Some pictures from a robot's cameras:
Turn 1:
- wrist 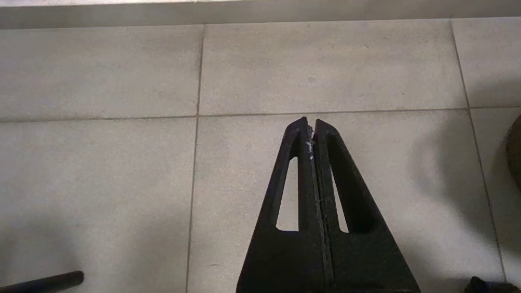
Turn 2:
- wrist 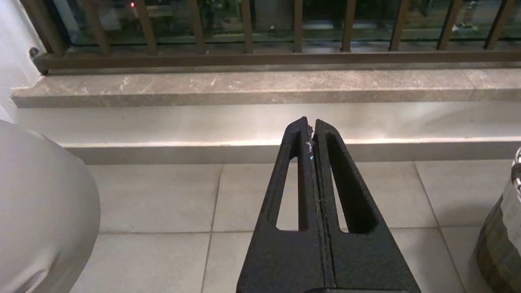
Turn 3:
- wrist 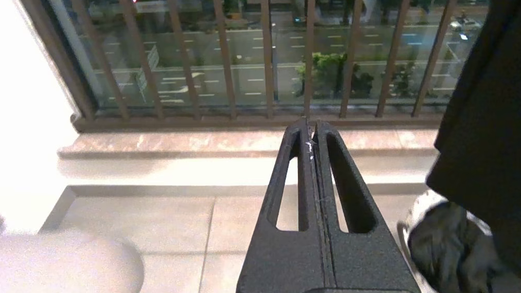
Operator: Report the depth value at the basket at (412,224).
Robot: 91.2 cm.
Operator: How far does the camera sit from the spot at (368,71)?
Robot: 109.0 cm.
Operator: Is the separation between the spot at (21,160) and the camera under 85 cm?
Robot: No.
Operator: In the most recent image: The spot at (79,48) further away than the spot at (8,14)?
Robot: Yes.
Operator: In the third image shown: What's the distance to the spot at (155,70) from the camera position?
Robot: 113.8 cm.
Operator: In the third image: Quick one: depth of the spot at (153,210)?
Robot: 136.2 cm.
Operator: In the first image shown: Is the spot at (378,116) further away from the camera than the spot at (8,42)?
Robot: No.
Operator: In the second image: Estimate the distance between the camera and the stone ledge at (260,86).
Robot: 89.2 cm.
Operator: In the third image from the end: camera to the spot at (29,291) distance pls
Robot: 54.1 cm.
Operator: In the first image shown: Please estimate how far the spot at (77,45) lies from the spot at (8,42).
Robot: 17.6 cm.
